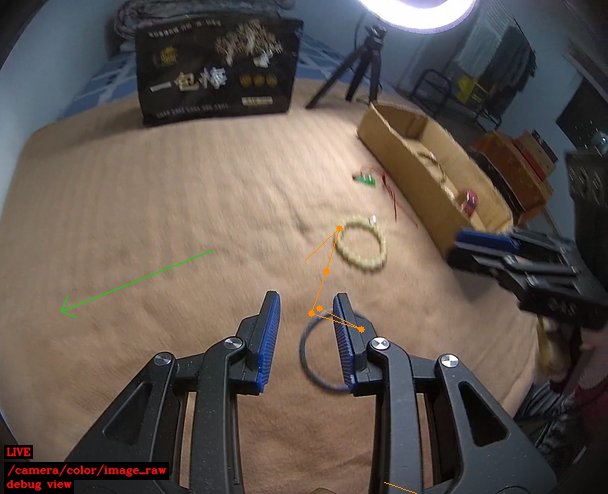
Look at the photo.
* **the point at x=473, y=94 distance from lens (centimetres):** 145.4
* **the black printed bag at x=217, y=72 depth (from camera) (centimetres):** 25.3
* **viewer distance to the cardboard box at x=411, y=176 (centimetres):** 27.5
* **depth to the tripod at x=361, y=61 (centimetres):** 32.8
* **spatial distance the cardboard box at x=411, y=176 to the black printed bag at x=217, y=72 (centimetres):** 30.5
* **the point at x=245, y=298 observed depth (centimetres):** 18.2
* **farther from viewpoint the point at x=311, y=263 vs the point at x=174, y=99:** point at x=174, y=99
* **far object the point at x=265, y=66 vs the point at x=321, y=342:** point at x=265, y=66
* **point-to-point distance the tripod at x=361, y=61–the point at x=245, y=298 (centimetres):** 42.9
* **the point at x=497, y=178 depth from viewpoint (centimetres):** 126.3
